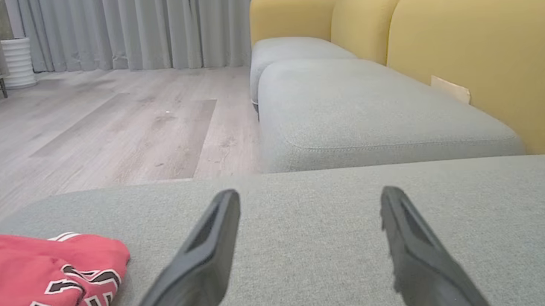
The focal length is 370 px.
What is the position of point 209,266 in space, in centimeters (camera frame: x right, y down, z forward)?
(-1.3, 2.4, 7.8)

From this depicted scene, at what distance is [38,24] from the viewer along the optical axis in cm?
359.2

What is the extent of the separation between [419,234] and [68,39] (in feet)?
13.876

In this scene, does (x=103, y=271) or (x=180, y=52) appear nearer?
(x=103, y=271)

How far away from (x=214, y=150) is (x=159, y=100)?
3.461ft

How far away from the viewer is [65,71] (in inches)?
148.05

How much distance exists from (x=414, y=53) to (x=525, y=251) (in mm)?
1248

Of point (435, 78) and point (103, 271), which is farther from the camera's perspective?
point (435, 78)

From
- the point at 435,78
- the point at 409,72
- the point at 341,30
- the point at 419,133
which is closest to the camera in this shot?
the point at 419,133

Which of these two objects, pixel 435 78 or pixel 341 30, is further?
pixel 341 30

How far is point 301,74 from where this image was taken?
1284 mm

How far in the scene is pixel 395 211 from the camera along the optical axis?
9.2cm

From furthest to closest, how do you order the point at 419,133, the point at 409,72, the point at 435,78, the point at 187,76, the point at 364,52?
1. the point at 187,76
2. the point at 364,52
3. the point at 409,72
4. the point at 435,78
5. the point at 419,133

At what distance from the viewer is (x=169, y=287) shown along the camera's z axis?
0.072 metres

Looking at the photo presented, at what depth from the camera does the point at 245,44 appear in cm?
378.4

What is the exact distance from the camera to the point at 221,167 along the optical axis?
1.479m

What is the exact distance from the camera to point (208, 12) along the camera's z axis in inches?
143.82

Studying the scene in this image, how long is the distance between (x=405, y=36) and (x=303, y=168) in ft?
3.481

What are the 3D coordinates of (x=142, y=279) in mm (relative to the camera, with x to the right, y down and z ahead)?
(-111, 110, 321)

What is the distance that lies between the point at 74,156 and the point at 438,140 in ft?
4.914

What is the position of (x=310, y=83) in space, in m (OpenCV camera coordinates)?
(0.122, -0.221, 1.156)

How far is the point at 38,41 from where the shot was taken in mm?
3641

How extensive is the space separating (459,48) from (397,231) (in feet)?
3.906
